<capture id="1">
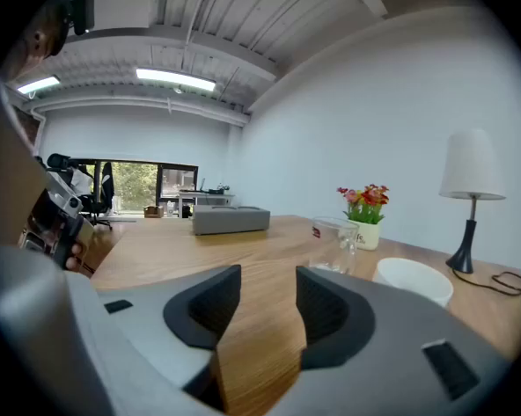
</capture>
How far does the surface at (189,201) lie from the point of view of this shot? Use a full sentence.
The estimated depth of the surface at (189,201) from the camera is 2.94 m.
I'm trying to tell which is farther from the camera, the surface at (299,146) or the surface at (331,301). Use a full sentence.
Of the surface at (299,146) and the surface at (331,301), the more distant from the viewpoint is the surface at (299,146).
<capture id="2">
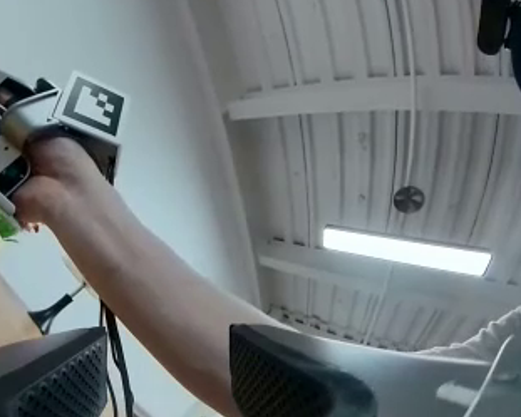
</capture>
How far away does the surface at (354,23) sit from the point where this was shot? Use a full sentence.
In camera coordinates, the surface at (354,23) has a depth of 1.57 m.
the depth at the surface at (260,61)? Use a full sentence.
The surface at (260,61) has a depth from the camera of 1.93 m.
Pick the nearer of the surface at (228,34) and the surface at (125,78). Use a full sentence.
When the surface at (228,34) and the surface at (125,78) are compared by distance to the camera, the closer is the surface at (125,78).
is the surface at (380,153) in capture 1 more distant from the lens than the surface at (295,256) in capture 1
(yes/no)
yes
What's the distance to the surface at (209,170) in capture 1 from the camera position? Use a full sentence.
The camera depth at the surface at (209,170) in capture 1 is 3.10 m.
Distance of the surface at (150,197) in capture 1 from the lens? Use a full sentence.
Looking through the camera, the surface at (150,197) in capture 1 is about 2.69 m away.
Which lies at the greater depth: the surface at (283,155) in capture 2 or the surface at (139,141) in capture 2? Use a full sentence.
Of the surface at (283,155) in capture 2 and the surface at (139,141) in capture 2, the one sitting further away is the surface at (283,155) in capture 2.
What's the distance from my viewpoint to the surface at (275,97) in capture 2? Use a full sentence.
The surface at (275,97) in capture 2 is at a depth of 1.80 m.
